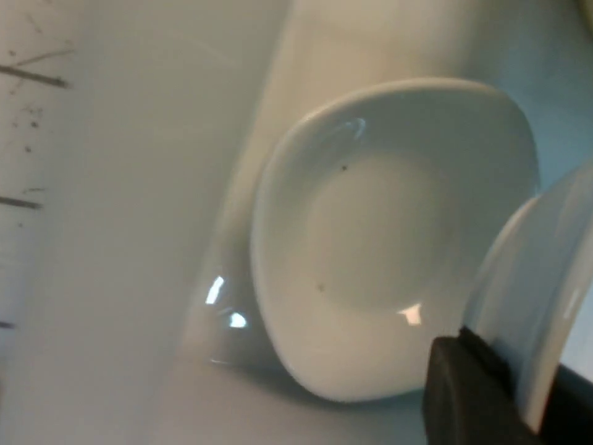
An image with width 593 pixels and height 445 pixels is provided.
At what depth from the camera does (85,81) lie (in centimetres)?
20.4

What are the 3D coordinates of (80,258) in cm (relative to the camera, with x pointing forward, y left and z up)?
(20.7, 8.1, -1.4)

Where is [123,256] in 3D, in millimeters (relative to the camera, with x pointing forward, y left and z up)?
(212, 66, -13)

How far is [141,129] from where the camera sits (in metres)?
0.209

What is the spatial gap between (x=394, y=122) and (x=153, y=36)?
0.329 ft

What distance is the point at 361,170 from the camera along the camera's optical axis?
23.7cm

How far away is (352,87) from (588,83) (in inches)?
4.98

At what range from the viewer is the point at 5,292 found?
203mm

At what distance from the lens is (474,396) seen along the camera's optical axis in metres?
0.096

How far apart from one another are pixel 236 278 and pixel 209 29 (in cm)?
10.0

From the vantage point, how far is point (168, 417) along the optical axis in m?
0.224

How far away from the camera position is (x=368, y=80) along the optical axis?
24.2cm

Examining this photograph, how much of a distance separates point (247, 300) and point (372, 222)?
63mm

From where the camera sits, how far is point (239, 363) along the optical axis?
24.1 cm

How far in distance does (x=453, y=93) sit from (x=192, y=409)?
166mm

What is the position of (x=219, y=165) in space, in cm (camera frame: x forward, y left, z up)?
(22.2, 3.1, 2.3)

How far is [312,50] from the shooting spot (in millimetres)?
233

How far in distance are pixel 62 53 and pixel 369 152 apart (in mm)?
125
